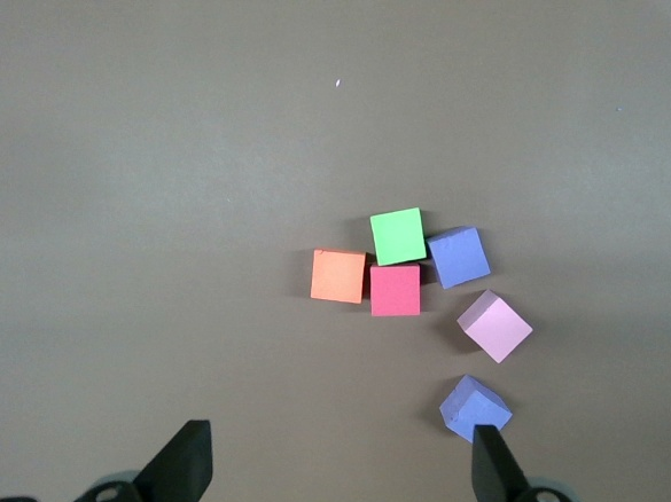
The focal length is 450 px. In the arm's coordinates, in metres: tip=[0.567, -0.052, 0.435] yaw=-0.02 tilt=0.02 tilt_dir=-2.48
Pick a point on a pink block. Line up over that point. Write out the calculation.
Pink block: pixel (393, 283)
Spot straight below the gripper: (368, 293)
Gap right in the image ≈ 0.033 m
Gap up in the image ≈ 0.019 m
Image right, in the arm's axes = (cos(yaw), sin(yaw)) = (cos(-0.02), sin(-0.02)) = (1.000, -0.020)
Image up, in the arm's axes = (-sin(yaw), cos(yaw)) = (0.020, 1.000)
Move = gap right × image right + gap up × image up = 0.033 × (1.000, -0.020) + 0.019 × (0.020, 1.000) = (0.033, 0.018) m
New position = tip + move = (0.567, -0.052) + (0.033, 0.018) = (0.600, -0.034) m
Length of the move = √(0.033² + 0.018²) = 0.038 m
Lined up before the move (within 0.02 m)? 0.038 ≥ 0.02, so no
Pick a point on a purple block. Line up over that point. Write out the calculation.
Purple block: pixel (490, 321)
Spot straight below the gripper: (368, 293)
Gap right in the image ≈ 0.150 m
Gap up in the image ≈ -0.030 m
Image right, in the arm's axes = (cos(yaw), sin(yaw)) = (cos(-0.02), sin(-0.02)) = (1.000, -0.020)
Image up, in the arm's axes = (-sin(yaw), cos(yaw)) = (0.020, 1.000)
Move = gap right × image right + gap up × image up = 0.150 × (1.000, -0.020) + (-0.030) × (0.020, 1.000) = (0.149, -0.033) m
New position = tip + move = (0.567, -0.052) + (0.149, -0.033) = (0.716, -0.085) m
Length of the move = √(0.149² + (-0.033)²) = 0.153 m
Lined up before the move (within 0.02 m)? 0.153 ≥ 0.02, so no
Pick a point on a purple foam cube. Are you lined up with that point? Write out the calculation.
Purple foam cube: pixel (460, 258)
Spot straight below the gripper: (368, 293)
Gap right in the image ≈ 0.113 m
Gap up in the image ≈ 0.048 m
Image right, in the arm's axes = (cos(yaw), sin(yaw)) = (cos(-0.02), sin(-0.02)) = (1.000, -0.020)
Image up, in the arm's axes = (-sin(yaw), cos(yaw)) = (0.020, 1.000)
Move = gap right × image right + gap up × image up = 0.113 × (1.000, -0.020) + 0.048 × (0.020, 1.000) = (0.114, 0.046) m
New position = tip + move = (0.567, -0.052) + (0.114, 0.046) = (0.681, -0.006) m
Length of the move = √(0.114² + 0.046²) = 0.123 m
Lined up (within 0.02 m)? 0.123 ≥ 0.02, so no
